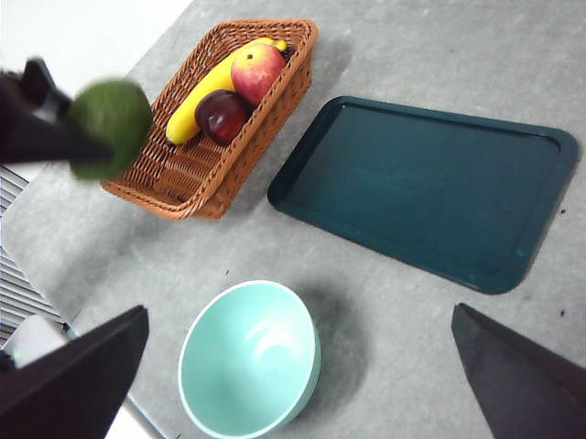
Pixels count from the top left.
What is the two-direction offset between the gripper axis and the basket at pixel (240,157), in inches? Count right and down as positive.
-2.6, 1.2
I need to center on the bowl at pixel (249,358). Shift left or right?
left
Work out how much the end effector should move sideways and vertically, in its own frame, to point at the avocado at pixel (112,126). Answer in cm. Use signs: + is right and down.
-12.8, -2.9
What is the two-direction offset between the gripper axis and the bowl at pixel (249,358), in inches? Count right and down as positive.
-1.8, 7.2
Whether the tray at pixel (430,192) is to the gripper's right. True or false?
True.
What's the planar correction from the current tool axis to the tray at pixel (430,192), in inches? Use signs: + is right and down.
4.7, 1.7
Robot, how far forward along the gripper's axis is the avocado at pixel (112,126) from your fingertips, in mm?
180
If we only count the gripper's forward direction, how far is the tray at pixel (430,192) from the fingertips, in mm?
262
